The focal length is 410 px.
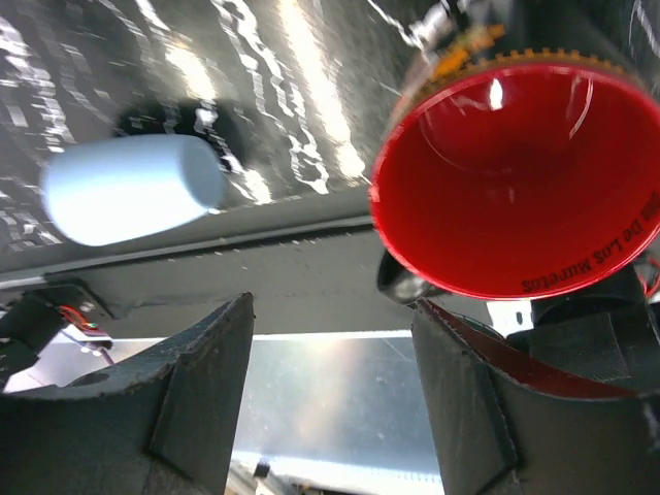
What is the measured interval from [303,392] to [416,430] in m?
0.153

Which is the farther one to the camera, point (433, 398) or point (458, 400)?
point (433, 398)

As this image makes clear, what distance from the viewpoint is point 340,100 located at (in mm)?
255

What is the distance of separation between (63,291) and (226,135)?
359 mm

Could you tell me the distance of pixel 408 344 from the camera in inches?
15.82

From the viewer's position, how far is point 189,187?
267mm

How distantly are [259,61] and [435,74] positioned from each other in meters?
0.147

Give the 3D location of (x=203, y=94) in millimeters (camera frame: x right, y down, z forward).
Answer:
(-90, -108, 276)

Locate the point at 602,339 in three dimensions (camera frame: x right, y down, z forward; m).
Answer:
(0.119, 0.039, 0.177)

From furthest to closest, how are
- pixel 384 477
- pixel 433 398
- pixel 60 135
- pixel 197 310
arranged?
pixel 384 477 → pixel 197 310 → pixel 60 135 → pixel 433 398

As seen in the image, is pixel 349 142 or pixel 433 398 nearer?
pixel 433 398

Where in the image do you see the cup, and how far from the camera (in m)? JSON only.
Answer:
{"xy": [129, 191], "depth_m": 0.266}

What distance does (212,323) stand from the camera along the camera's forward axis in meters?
0.110

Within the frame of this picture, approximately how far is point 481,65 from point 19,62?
0.339 m

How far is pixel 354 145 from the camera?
0.898 feet

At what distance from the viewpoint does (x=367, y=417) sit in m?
0.530

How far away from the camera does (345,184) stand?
296 millimetres

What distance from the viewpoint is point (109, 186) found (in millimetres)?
268
